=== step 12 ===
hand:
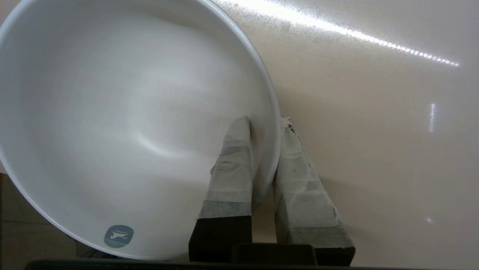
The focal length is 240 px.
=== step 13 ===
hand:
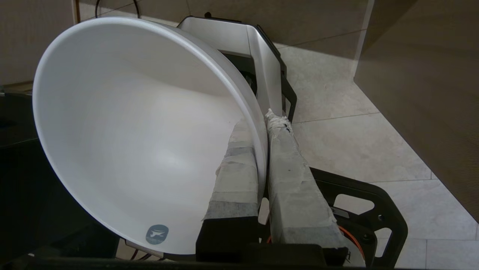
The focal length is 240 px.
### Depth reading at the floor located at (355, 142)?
about 1.083 m

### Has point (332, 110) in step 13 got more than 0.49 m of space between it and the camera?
yep

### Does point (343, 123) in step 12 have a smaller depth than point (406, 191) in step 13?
yep

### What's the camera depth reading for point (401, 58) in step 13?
about 0.511 m

